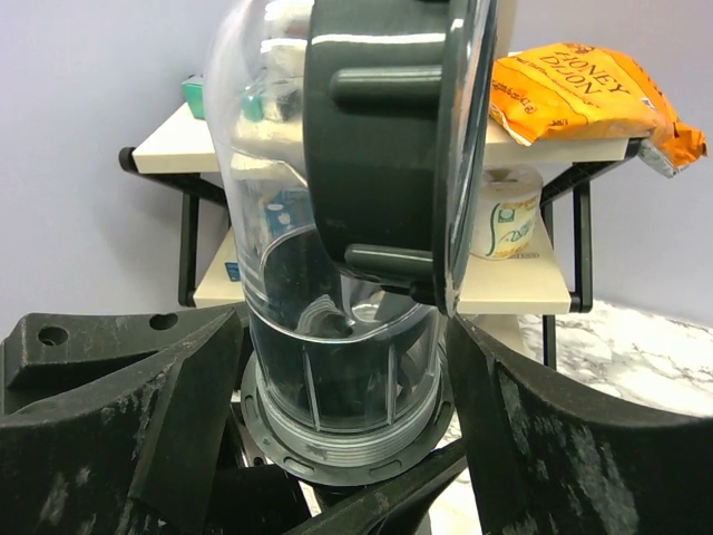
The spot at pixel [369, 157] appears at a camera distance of 7.7 cm.
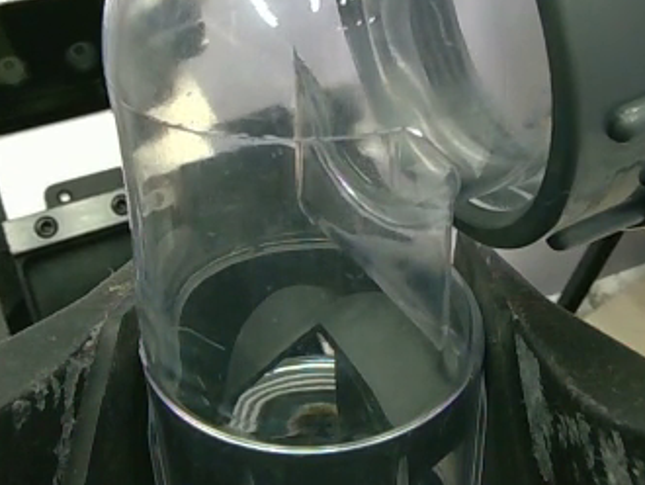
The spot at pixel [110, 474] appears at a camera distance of 10.3 cm.
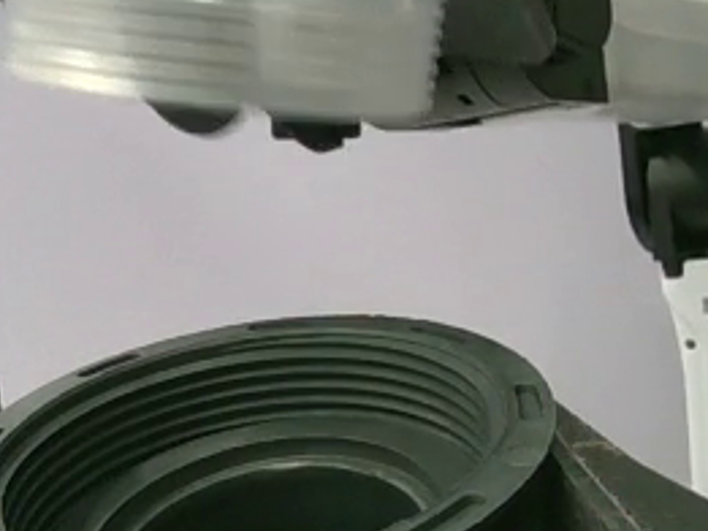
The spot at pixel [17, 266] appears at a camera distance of 84.3 cm.
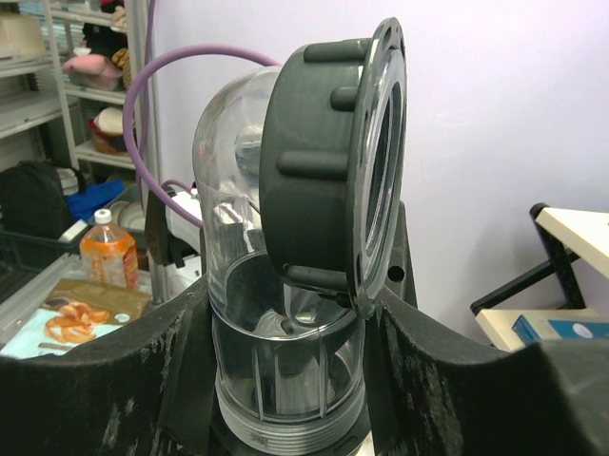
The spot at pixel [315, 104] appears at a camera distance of 7.6 cm.
